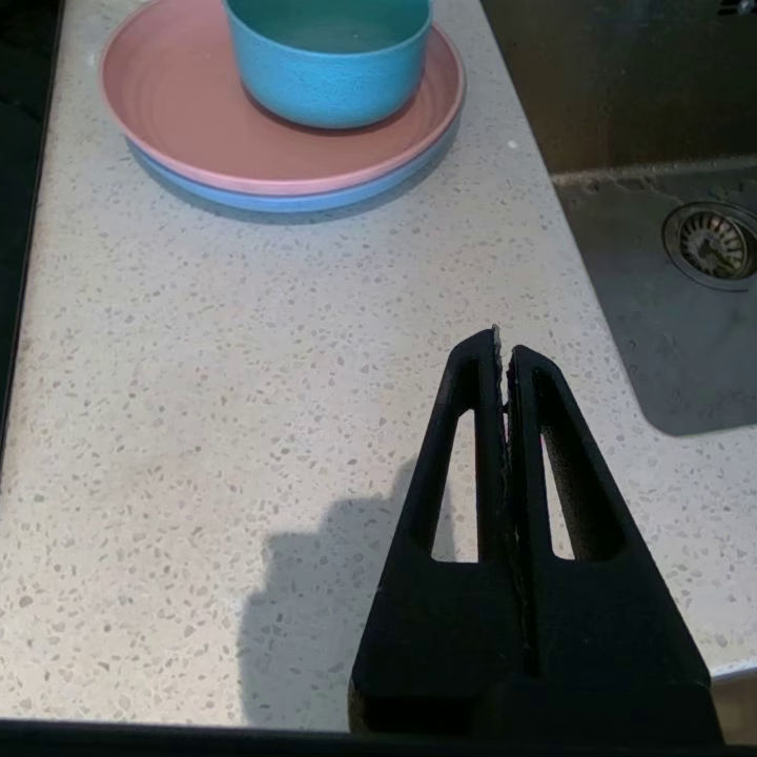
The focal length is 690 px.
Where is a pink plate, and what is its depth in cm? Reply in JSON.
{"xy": [188, 114], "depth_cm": 36.0}
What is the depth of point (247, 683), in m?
0.225
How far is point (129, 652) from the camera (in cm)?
22.8
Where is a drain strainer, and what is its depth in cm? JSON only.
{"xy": [716, 238], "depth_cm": 65.7}
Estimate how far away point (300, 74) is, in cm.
33.3
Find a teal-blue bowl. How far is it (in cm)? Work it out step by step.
Pixel: (328, 33)
Opposite edges: (237, 64), (423, 64)
Apparent size = 423 - 237 = 186 px
Physical size ≈ 9.4 cm
Distance = focal length × physical size / apparent size = 690 × 9.4 / 186 = 34.9 cm
